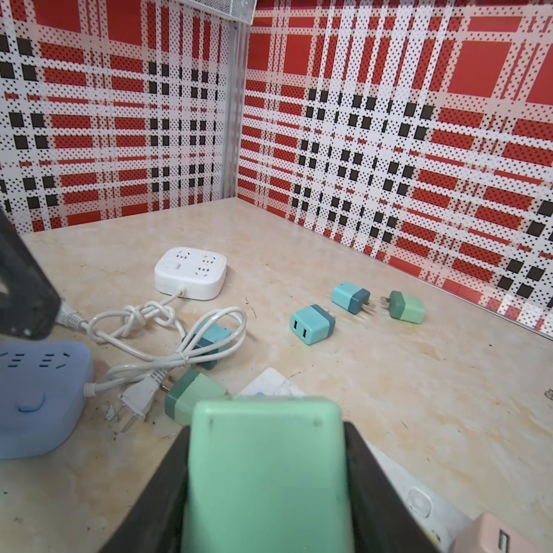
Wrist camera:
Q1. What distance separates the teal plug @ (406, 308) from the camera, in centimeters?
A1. 46.1 cm

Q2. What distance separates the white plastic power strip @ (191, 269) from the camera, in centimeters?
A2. 45.6 cm

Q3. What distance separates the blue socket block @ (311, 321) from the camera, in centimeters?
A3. 40.0 cm

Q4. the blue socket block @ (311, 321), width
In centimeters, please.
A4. 5.3 cm

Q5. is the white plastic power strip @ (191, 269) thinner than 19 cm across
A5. yes

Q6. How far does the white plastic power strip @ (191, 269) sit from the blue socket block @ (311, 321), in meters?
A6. 0.187 m

